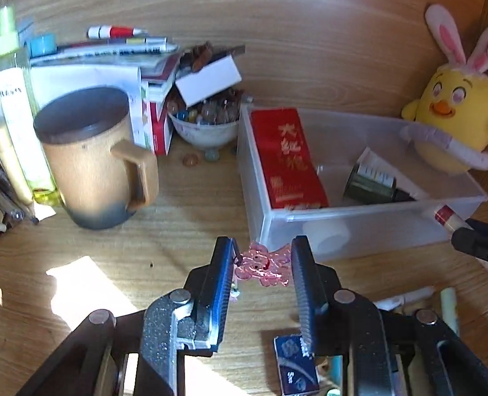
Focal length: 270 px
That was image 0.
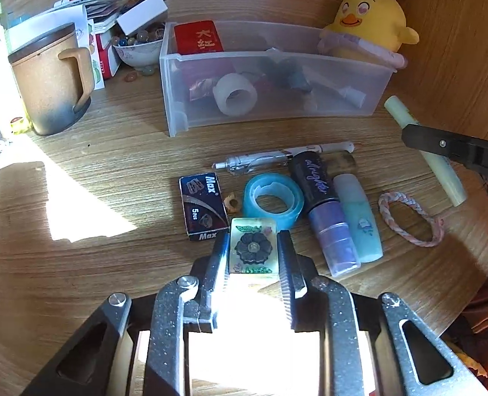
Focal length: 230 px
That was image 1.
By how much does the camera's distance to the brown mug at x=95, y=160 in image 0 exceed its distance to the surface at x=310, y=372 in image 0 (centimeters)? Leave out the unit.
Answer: 2.9
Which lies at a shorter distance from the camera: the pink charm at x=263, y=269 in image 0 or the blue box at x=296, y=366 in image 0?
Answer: pink charm
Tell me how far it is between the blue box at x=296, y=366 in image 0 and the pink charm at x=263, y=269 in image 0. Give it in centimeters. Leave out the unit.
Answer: 9.7
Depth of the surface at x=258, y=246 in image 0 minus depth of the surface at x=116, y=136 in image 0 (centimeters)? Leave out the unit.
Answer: -6.1
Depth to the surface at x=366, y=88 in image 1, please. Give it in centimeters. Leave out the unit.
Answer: 21.8
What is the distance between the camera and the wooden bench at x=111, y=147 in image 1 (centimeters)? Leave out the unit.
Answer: 19.1
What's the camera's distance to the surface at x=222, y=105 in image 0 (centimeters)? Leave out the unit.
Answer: 31.9
